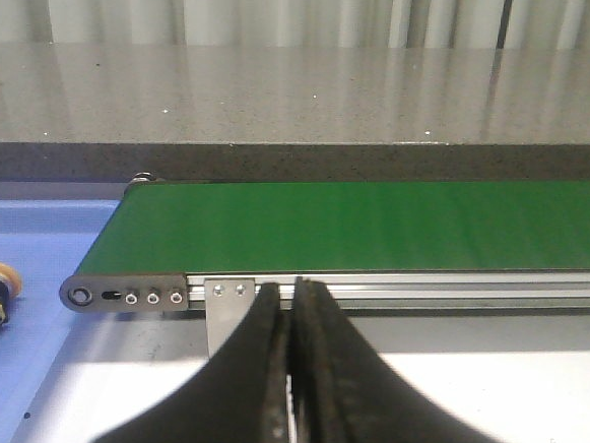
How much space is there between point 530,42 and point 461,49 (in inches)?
6.58

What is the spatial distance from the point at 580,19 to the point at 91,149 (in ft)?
3.49

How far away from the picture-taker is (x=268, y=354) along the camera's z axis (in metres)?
0.08

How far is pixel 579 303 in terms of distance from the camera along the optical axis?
0.36 metres

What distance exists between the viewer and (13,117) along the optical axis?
0.56 metres

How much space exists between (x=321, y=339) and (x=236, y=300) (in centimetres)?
26.1

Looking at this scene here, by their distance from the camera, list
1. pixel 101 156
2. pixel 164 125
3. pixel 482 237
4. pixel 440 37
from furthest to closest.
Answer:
pixel 440 37
pixel 164 125
pixel 101 156
pixel 482 237

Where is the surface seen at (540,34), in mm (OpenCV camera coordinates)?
(543, -415, 1096)

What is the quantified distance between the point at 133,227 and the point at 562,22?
106.8 centimetres

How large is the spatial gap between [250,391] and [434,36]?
1148 millimetres

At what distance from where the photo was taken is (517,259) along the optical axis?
35.3 centimetres

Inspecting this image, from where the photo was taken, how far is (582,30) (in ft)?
3.58

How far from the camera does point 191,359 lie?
36.5cm

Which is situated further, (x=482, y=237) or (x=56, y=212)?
(x=56, y=212)

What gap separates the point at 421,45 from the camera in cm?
110.9

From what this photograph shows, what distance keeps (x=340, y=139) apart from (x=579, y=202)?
8.77 inches

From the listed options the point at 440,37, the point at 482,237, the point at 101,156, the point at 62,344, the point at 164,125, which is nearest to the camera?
the point at 62,344

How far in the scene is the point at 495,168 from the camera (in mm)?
515

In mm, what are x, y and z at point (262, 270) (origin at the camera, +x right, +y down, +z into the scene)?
(-22, 33, 339)

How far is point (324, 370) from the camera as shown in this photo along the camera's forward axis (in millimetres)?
77

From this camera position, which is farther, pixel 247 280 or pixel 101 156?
pixel 101 156

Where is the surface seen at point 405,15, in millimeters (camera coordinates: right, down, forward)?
(239, -443, 1065)

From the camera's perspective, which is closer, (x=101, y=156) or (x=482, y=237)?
(x=482, y=237)
